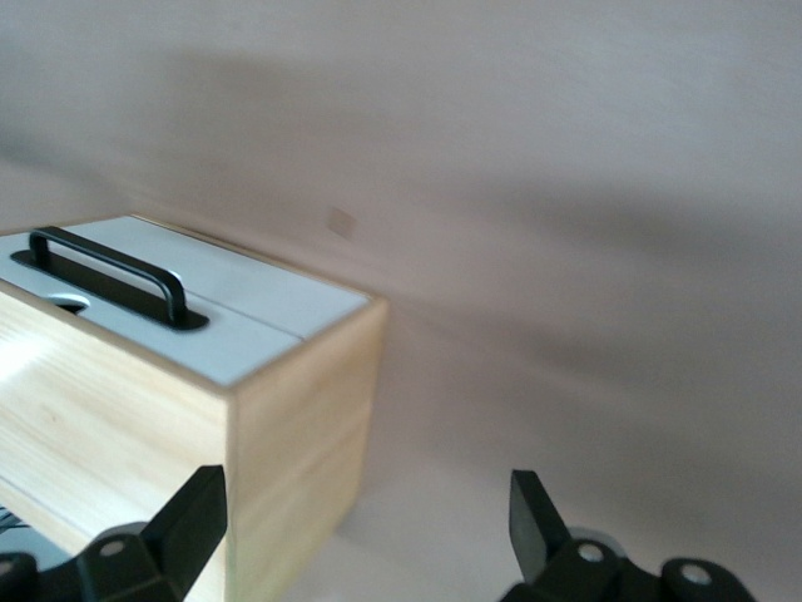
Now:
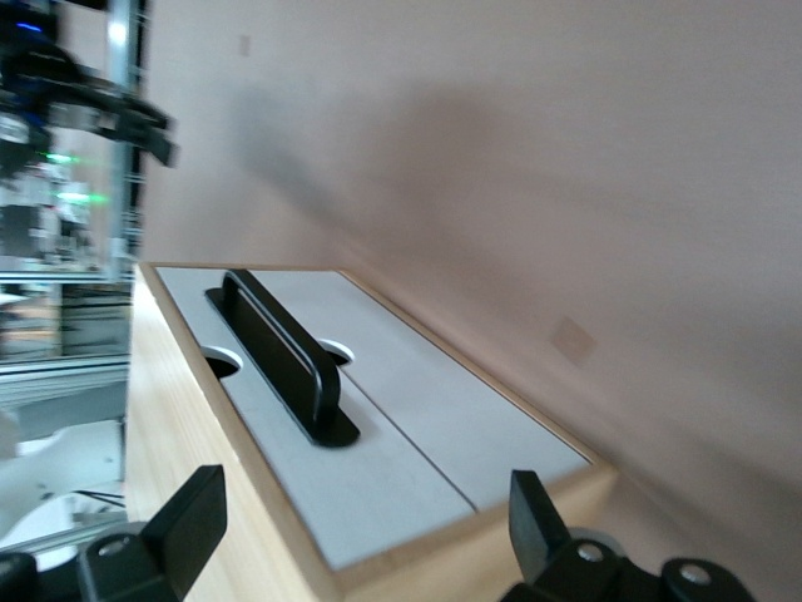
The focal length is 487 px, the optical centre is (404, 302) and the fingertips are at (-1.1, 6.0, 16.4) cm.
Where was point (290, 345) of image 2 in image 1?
[131, 273]
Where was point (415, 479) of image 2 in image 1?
[258, 334]
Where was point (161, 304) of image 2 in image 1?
out of view
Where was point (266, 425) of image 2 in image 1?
[135, 332]
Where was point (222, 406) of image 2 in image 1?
[92, 329]
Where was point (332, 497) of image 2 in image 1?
[207, 355]
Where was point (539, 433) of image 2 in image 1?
[333, 290]
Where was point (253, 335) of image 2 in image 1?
[83, 279]
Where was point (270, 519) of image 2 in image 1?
[170, 375]
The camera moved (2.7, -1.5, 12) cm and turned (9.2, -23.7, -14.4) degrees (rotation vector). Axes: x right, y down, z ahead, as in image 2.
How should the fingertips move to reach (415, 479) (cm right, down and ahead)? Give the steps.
In image 1: (258, 334)
Lens distortion: small
Corrected for the turn = (258, 334) rotated by (-9.2, 23.7, 14.4) degrees = (448, 400)
Shift in y = 400 - 479 = -79 px
Pixels from centre = 400 - 302 = 98 px
Depth = (focal length * move down - pixels from centre * move ahead) / shift = (487 * (-1.5) - 98 * 12) / (-79) = (-730.5 - 1176) / (-79) = -1906.5 / (-79) = 24.1 cm
Right of the camera = (x - centre x) * depth / focal length = (415 - 404) * 24.1 / 487 = 0.5 cm
Down from the camera = (y - centre y) * depth / focal length = (479 - 302) * 24.1 / 487 = 8.8 cm
Offset = (right, down, depth) - fingertips = (0.5, 8.8, 24.1) - (-1.1, 6.0, 16.4) = (1.6, 2.8, 7.7) cm
Between the fingers? no
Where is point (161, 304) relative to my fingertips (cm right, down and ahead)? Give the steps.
In image 1: out of view, so can't triangulate
Depth by eye ~ 34.3 cm
Right of the camera ~ -17.3 cm
Down from the camera ~ 0.1 cm
Offset = (right, down, depth) - fingertips = (-17.3, 0.1, 34.3) - (-1.1, 6.0, 16.4) = (-16.2, -5.9, 17.9) cm
Between the fingers? no
